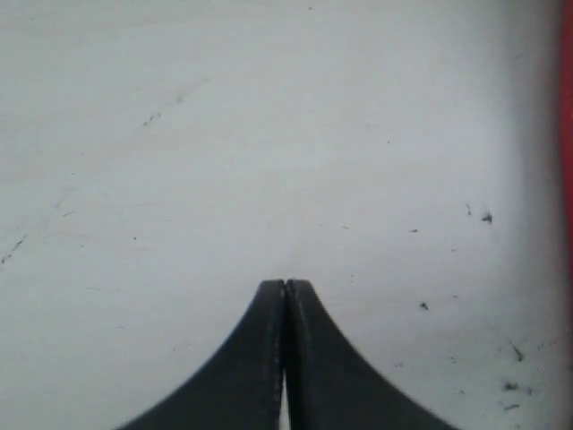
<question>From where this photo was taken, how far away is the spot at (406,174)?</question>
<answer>Its depth is about 300 mm.</answer>
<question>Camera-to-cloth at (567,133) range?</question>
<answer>Roughly 300 mm.</answer>
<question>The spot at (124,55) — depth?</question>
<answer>303 mm from the camera.</answer>
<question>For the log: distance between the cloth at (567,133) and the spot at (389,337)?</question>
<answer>Just about 181 mm.</answer>
